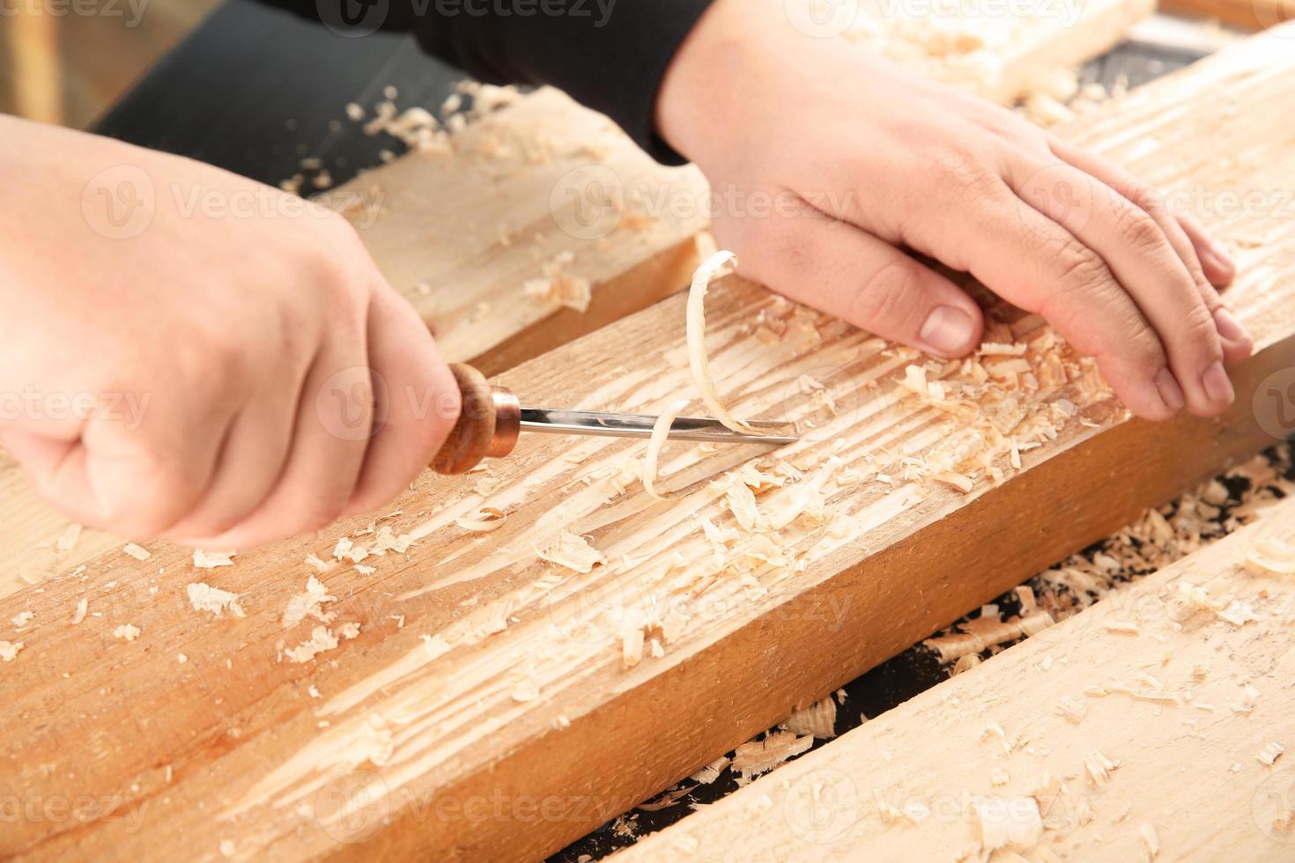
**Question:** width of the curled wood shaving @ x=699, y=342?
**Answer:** ~0.2 inches.

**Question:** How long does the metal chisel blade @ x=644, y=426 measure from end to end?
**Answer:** ~3.5 inches.

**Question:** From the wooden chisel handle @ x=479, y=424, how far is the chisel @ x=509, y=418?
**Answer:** ~0.6 inches.

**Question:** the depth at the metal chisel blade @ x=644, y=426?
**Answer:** ~20.7 inches.

